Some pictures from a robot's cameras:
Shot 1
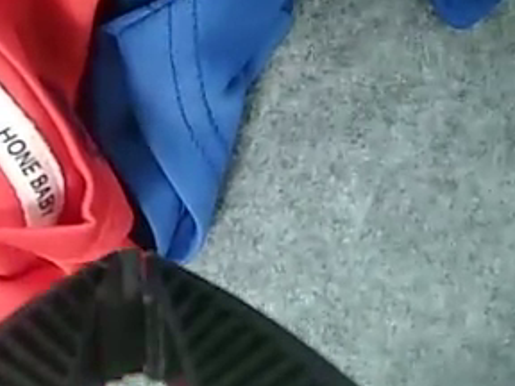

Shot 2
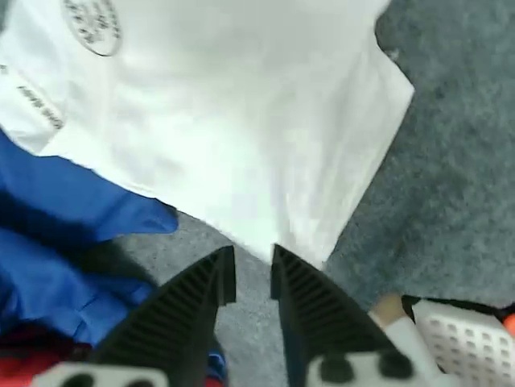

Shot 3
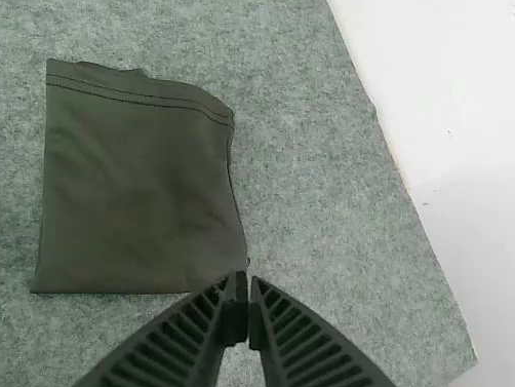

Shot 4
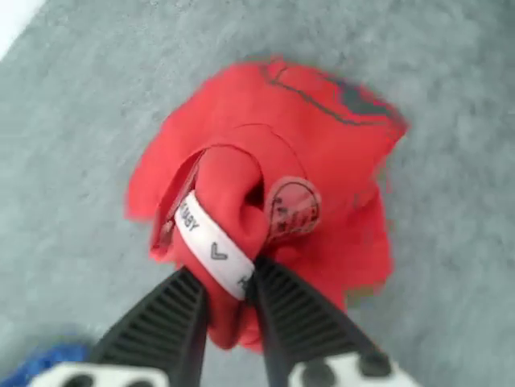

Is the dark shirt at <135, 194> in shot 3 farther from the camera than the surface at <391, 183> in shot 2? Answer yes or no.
Yes.

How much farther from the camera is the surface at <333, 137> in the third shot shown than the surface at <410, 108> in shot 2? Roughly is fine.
287 mm.

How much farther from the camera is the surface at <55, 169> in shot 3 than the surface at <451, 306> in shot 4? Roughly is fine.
94 mm.

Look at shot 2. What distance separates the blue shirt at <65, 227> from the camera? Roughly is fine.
Around 206 mm.

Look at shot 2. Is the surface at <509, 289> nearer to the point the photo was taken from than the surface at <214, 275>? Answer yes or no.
No.

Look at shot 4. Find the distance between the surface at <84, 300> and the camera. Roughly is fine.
Around 302 mm.

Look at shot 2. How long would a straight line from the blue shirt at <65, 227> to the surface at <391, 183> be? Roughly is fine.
Around 187 mm.

